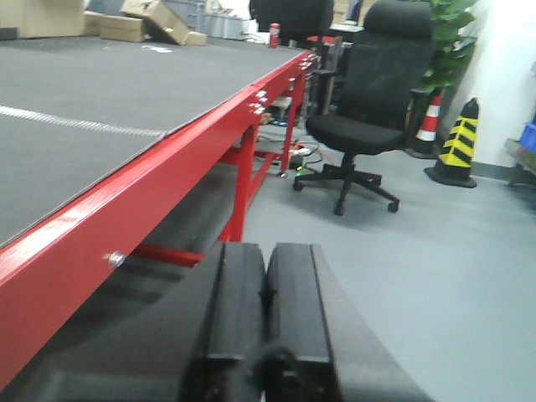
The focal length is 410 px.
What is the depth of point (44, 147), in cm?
59.5
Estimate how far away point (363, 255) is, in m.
1.946
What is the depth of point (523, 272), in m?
1.967
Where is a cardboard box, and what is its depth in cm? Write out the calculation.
Location: (118, 28)
Edges: (100, 27), (144, 30)
Size in pixels = sqrt((144 - 100)^2 + (30 - 27)^2) = 44 px
Real size: about 19.6 cm
Depth = focal length * real size / size in pixels = 410 * 19.6 / 44 = 182.6 cm
